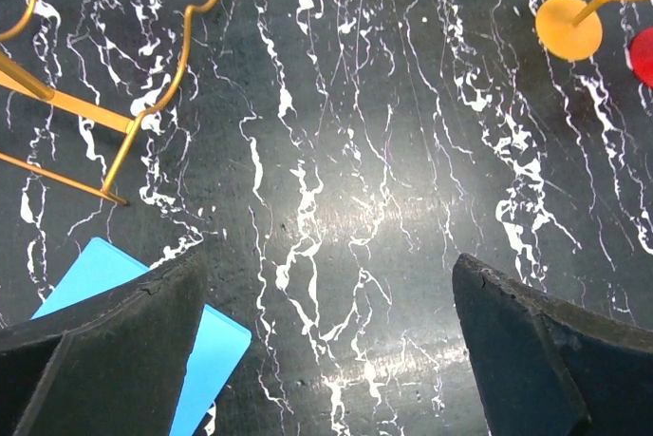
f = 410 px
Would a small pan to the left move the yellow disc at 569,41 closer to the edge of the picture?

Yes

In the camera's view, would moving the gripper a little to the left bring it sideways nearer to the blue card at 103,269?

Yes

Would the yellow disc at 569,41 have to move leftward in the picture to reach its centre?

Yes

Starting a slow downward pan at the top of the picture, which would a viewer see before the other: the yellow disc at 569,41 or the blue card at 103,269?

The yellow disc

